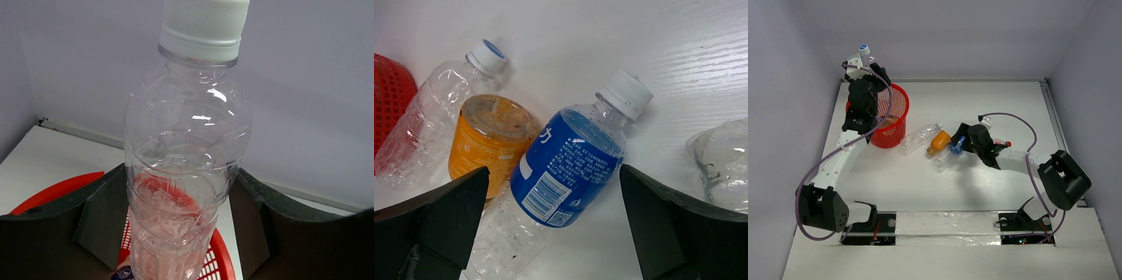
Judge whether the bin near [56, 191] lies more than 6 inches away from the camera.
Yes.
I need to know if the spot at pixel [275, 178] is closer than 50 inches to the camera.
Yes.
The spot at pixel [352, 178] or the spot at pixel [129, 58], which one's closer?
spot at pixel [129, 58]
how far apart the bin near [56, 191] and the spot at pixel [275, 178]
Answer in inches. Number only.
23.0
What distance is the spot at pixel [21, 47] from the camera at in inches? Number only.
18.1
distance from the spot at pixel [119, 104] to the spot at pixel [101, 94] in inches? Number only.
1.8
